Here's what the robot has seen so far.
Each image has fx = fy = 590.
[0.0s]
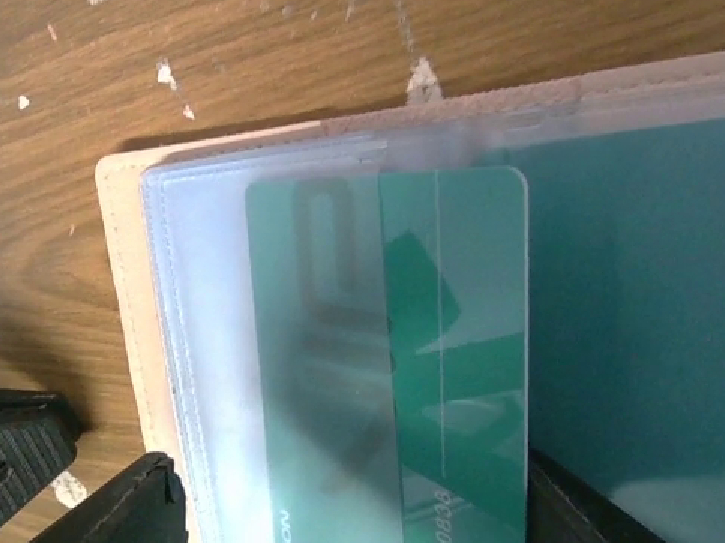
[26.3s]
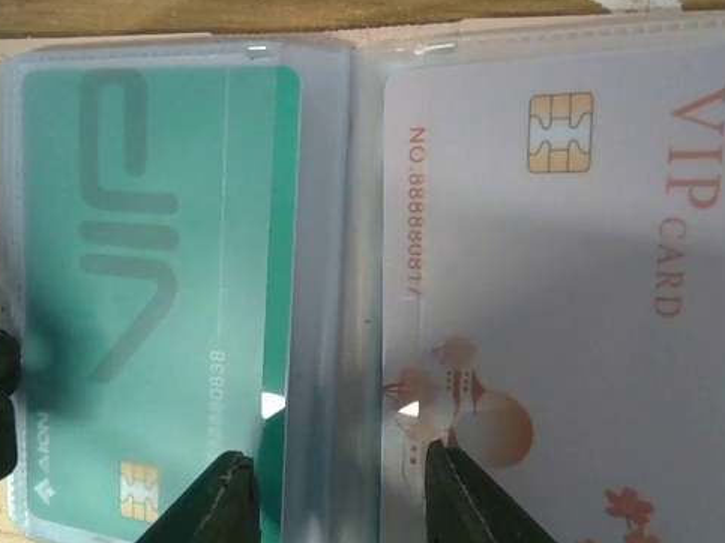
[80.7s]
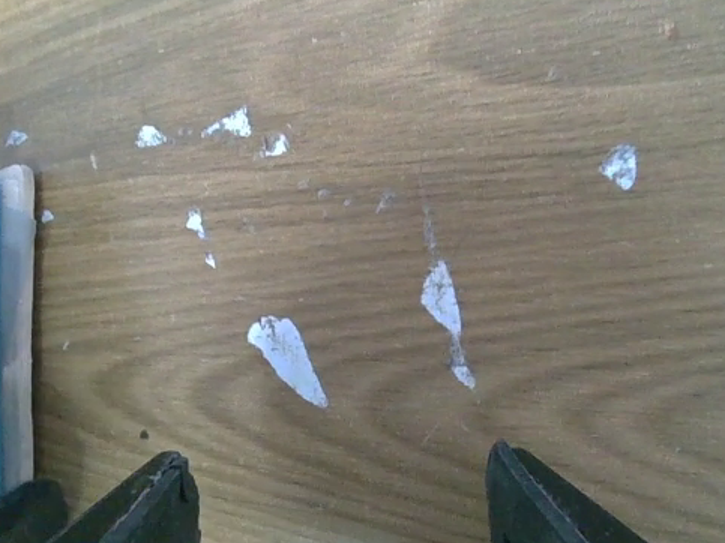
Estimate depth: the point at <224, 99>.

~0.129 m.

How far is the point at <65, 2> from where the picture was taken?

~0.153 m.

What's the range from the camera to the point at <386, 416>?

~0.109 m.

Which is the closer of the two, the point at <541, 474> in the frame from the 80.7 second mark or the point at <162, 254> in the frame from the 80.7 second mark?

The point at <541, 474> in the frame from the 80.7 second mark.

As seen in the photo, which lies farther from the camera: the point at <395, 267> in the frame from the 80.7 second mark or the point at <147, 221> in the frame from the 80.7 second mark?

The point at <147, 221> in the frame from the 80.7 second mark.

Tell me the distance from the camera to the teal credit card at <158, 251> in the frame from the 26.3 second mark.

~0.101 m.

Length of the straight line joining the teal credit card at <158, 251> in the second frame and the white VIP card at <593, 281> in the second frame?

~0.071 m.

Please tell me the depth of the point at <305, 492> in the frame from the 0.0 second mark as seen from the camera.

~0.107 m.

